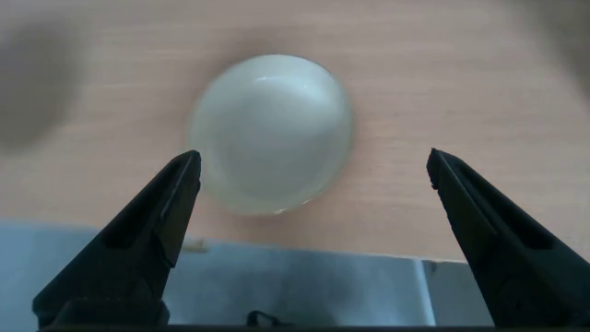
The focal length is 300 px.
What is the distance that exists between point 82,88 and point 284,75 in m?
0.21

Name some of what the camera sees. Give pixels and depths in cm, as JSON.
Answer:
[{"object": "dish", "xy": [275, 132], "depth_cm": 25.0}]

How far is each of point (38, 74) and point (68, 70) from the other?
0.04 m

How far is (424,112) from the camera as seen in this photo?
0.23 metres

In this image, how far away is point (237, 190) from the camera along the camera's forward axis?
0.23 metres

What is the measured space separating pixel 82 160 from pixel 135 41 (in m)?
0.14

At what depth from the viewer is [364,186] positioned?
21.8cm

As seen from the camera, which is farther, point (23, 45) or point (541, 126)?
point (23, 45)

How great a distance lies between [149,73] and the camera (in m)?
0.30

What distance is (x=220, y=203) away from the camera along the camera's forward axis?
0.759ft

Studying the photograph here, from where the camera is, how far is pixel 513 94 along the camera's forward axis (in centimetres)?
22.7

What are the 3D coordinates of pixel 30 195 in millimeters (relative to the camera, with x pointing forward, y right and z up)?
(270, -232, -27)

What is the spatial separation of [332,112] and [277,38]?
3.99 inches

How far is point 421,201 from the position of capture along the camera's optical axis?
207 mm

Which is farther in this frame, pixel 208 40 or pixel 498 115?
pixel 208 40

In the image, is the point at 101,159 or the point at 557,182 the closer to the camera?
the point at 557,182

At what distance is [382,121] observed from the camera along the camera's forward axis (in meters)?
0.24

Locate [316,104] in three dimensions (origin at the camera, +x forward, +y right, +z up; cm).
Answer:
(25.6, 2.0, 5.0)
